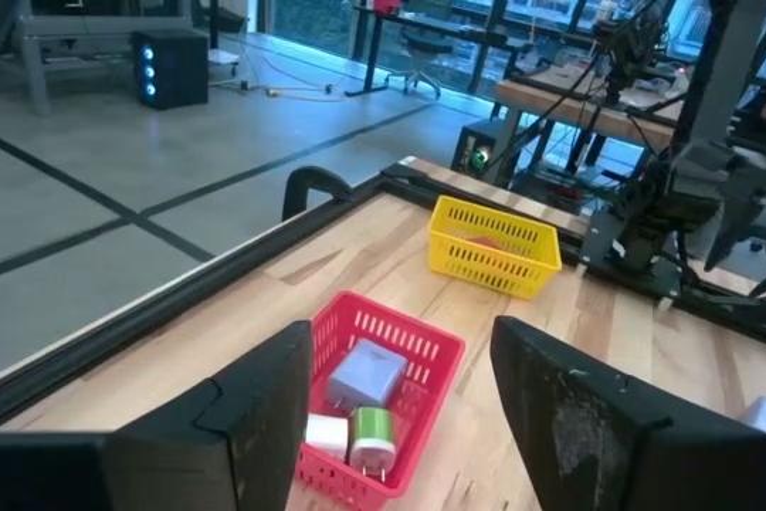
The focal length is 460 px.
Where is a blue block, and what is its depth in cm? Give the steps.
Position in the image: (365, 378)
Opposite edges: (347, 409), (381, 348)
Size in pixels = sqrt((381 - 347)**2 + (409 - 348)**2) = 70 px
Physical size ~ 5.7 cm
Distance from the camera = focal length * physical size / size in pixels = 460 * 5.7 / 70 = 37.5 cm
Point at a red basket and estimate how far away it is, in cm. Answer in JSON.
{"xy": [352, 320], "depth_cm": 39.8}
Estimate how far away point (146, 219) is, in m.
2.10
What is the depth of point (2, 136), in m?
2.54
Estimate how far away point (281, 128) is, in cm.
339.4
